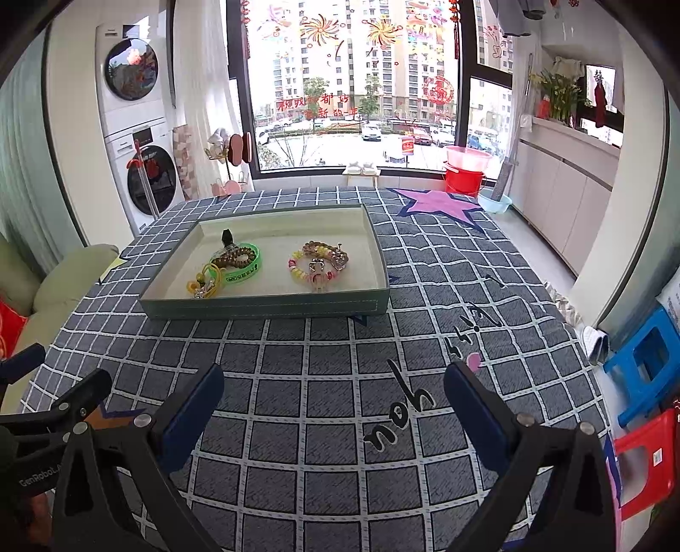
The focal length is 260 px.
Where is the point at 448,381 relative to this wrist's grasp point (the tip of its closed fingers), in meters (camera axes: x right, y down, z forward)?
(0.048, 0.002, -0.031)

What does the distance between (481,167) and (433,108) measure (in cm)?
60.6

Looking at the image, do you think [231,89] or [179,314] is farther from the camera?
[231,89]

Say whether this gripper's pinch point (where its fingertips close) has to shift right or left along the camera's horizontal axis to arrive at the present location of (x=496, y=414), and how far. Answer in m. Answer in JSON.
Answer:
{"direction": "right", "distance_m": 0.051}

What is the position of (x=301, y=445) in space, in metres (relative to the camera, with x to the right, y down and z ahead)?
(-0.023, 0.115, 0.168)

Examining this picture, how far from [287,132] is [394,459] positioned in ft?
7.330

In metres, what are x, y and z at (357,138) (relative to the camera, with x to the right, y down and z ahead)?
(0.194, -1.214, 1.837)

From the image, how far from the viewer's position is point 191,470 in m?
0.145

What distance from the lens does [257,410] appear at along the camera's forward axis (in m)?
0.190

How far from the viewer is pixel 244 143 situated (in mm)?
1596

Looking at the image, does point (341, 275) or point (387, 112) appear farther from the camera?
point (387, 112)

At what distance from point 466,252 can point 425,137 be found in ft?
6.285

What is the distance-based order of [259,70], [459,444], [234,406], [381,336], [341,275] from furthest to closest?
[259,70] > [341,275] > [381,336] > [234,406] > [459,444]

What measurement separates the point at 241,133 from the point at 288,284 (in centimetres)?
207.6

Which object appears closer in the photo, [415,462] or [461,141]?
[415,462]

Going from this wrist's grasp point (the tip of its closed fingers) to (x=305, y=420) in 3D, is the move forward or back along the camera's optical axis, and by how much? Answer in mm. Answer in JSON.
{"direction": "forward", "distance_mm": 55}

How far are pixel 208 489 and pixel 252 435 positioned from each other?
61 millimetres

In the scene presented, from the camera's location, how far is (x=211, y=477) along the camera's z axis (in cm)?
14.3

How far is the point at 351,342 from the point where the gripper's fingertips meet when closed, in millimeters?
113

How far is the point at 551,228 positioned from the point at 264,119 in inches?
90.73

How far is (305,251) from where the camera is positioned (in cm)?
33.7

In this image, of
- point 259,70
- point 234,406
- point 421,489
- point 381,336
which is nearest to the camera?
point 421,489

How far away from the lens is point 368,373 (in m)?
0.214

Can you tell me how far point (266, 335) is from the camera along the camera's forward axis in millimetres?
251

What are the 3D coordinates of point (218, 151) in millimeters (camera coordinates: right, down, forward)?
(-852, -1029, 1611)

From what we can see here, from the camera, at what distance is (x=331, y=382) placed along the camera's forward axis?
0.209 meters

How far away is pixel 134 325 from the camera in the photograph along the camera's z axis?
262mm
